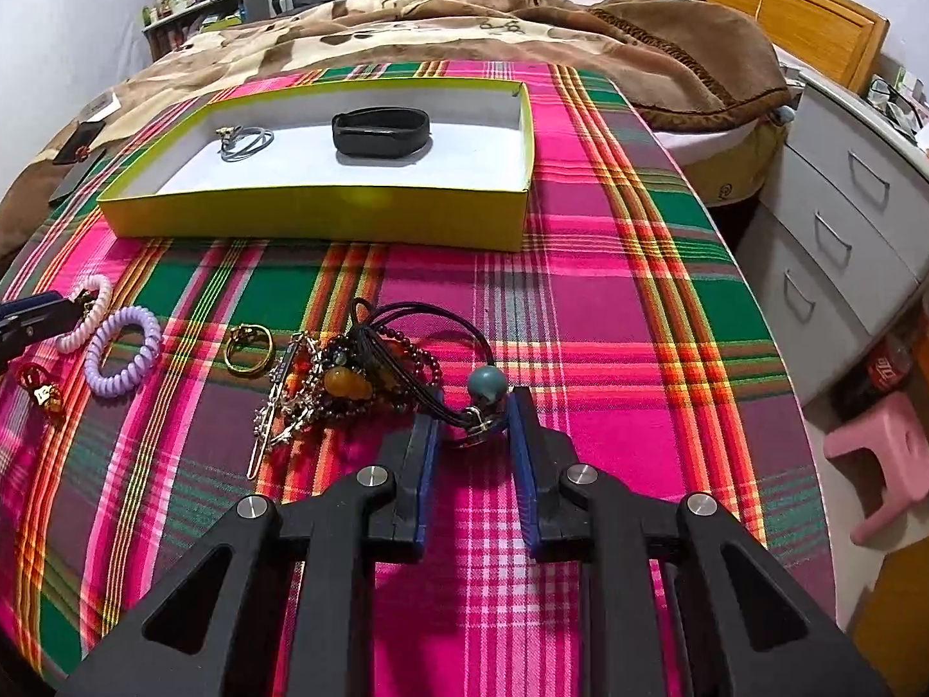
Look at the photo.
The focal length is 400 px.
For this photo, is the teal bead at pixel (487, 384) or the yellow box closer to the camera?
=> teal bead
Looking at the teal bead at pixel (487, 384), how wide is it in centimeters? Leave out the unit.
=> 1.3
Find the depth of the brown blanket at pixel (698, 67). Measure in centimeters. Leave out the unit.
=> 57.8
